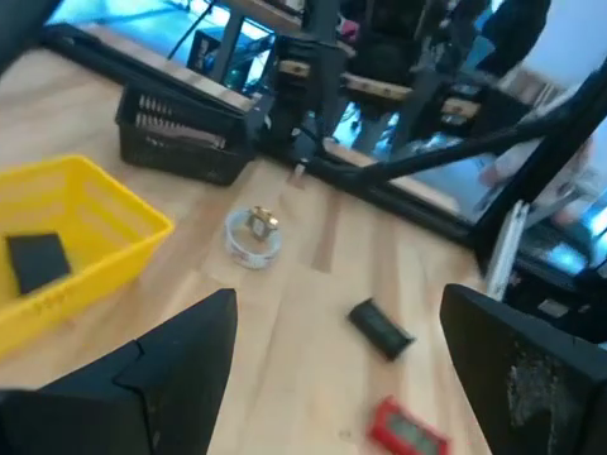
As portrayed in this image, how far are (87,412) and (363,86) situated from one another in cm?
34.3

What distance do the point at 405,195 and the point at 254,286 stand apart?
0.37 meters

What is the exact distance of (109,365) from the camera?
64mm

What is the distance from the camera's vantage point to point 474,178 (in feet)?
8.06

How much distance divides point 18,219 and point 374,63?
0.31 meters

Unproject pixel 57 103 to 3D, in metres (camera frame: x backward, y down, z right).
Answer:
(-0.503, -0.153, -0.302)

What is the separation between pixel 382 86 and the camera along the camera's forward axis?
34.5 centimetres

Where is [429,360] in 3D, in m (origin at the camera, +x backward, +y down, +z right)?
(-0.415, 0.136, 0.129)

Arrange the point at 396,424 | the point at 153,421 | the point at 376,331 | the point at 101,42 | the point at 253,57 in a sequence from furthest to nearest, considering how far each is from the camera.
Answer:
the point at 253,57, the point at 101,42, the point at 376,331, the point at 396,424, the point at 153,421

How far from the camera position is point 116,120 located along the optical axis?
1.378ft

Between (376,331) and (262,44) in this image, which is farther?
(262,44)

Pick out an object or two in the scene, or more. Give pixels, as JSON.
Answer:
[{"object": "clear ring", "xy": [254, 235]}]

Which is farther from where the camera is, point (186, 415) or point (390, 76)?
point (390, 76)

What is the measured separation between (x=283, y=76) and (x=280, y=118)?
0.777ft

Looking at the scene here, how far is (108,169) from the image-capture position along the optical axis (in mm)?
440

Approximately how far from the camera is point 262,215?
43.4cm

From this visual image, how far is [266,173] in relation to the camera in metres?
0.58

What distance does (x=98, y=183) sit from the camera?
34.2 cm
